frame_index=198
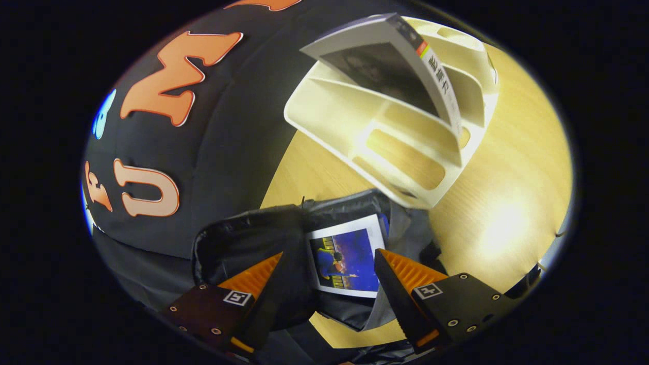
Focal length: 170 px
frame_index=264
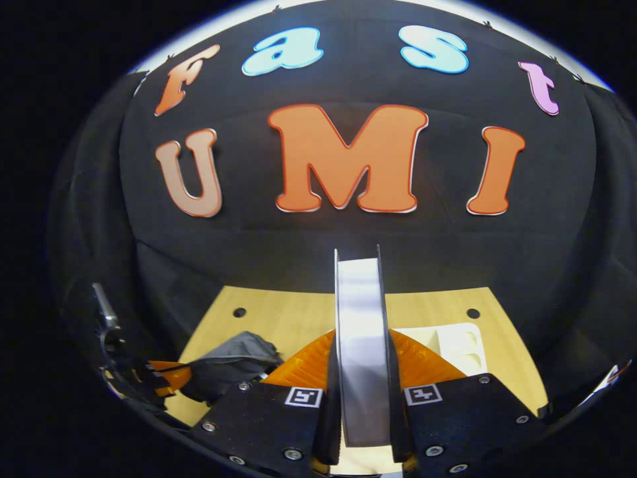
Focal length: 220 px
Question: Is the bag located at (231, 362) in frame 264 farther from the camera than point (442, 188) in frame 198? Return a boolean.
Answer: True

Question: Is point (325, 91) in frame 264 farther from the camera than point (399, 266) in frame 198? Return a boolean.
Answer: True

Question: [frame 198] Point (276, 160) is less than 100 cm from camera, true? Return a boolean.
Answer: True

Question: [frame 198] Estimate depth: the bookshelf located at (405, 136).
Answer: 25.6 cm.

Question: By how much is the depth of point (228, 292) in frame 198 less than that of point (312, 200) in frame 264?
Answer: 46.9 cm.

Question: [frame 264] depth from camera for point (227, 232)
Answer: 62.1 cm.

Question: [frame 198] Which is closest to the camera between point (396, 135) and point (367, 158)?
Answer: Point (396, 135).

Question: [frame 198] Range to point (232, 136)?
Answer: 46.3 cm.

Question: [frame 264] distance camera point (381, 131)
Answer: 40.4 cm.

